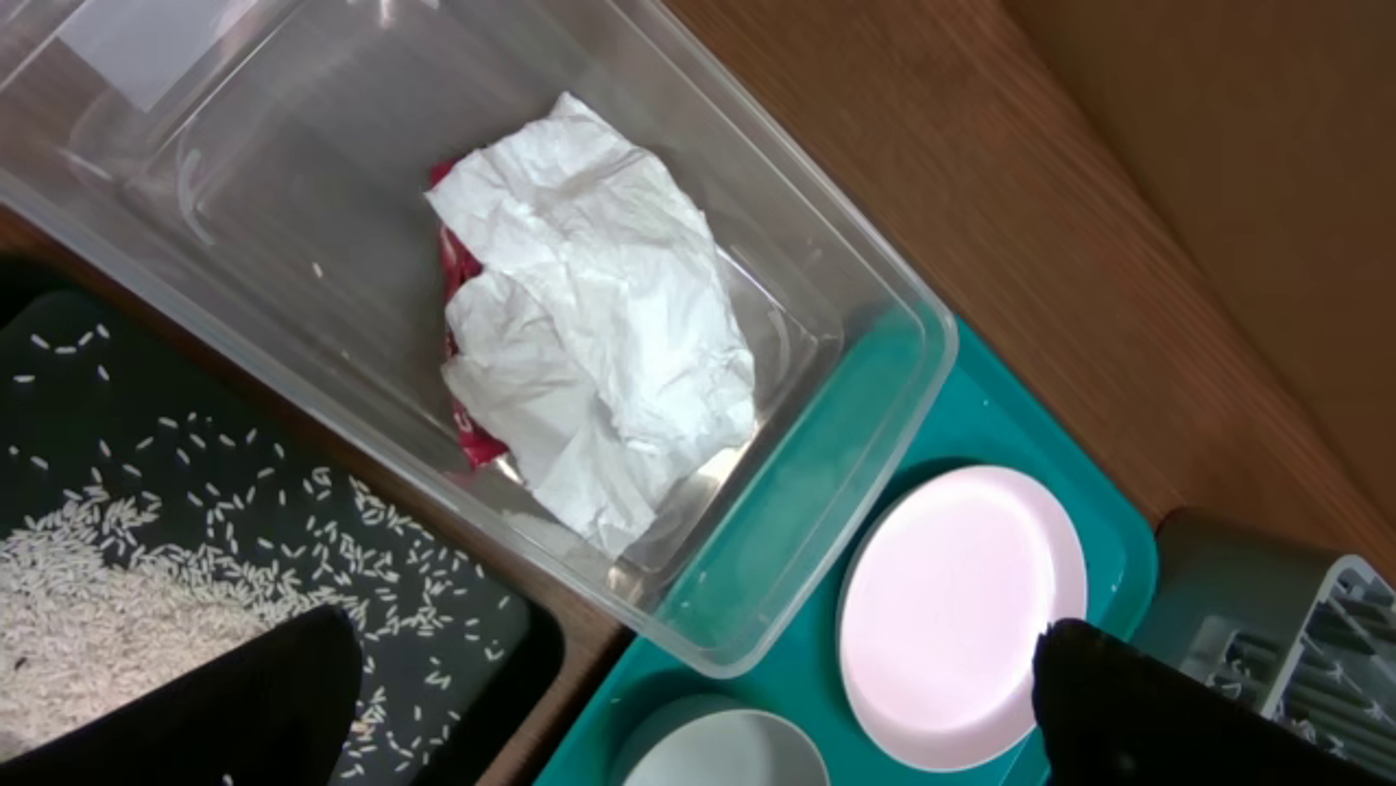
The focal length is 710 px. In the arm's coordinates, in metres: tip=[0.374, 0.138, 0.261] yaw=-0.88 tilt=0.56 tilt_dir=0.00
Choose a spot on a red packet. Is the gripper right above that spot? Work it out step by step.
Red packet: at (483, 448)
Going straight down, the gripper lands at: (505, 455)
Gap right in the image: about -0.008 m
Gap up in the image: about 0.003 m
Image right, in the arm's axes = (cos(yaw), sin(yaw)) = (cos(-0.88), sin(-0.88)) = (0.637, -0.771)
Image up, in the arm's axes = (-sin(yaw), cos(yaw)) = (0.771, 0.637)
Move = gap right * image right + gap up * image up = -0.008 * (0.637, -0.771) + 0.003 * (0.771, 0.637) = (-0.003, 0.008) m
Goal = tip + move = (0.374, 0.138) + (-0.003, 0.008) = (0.371, 0.146) m
Length of the move = sqrt((-0.003)^2 + 0.008^2) = 0.009 m
Lined up (within 0.02 m)? 0.009 < 0.02, so yes
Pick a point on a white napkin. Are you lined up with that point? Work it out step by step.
White napkin: at (598, 372)
Going straight down, the gripper lands at: (505, 455)
Gap right in the image: about 0.038 m
Gap up in the image: about 0.035 m
Image right, in the arm's axes = (cos(yaw), sin(yaw)) = (cos(-0.88), sin(-0.88)) = (0.637, -0.771)
Image up, in the arm's axes = (-sin(yaw), cos(yaw)) = (0.771, 0.637)
Move = gap right * image right + gap up * image up = 0.038 * (0.637, -0.771) + 0.035 * (0.771, 0.637) = (0.051, -0.007) m
Goal = tip + move = (0.374, 0.138) + (0.051, -0.007) = (0.425, 0.131) m
Length of the move = sqrt(0.051^2 + (-0.007)^2) = 0.051 m
Lined up (within 0.02 m)? 0.051 >= 0.02, so no
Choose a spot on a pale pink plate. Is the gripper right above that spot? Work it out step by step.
Pale pink plate: at (967, 575)
Going straight down, the gripper lands at: (505, 455)
Gap right in the image: about 0.286 m
Gap up in the image: about -0.090 m
Image right, in the arm's axes = (cos(yaw), sin(yaw)) = (cos(-0.88), sin(-0.88)) = (0.637, -0.771)
Image up, in the arm's axes = (-sin(yaw), cos(yaw)) = (0.771, 0.637)
Move = gap right * image right + gap up * image up = 0.286 * (0.637, -0.771) + (-0.090) * (0.771, 0.637) = (0.113, -0.278) m
Goal = tip + move = (0.374, 0.138) + (0.113, -0.278) = (0.487, -0.140) m
Length of the move = sqrt(0.113^2 + (-0.278)^2) = 0.300 m
Lined up (within 0.02 m)? 0.300 >= 0.02, so no
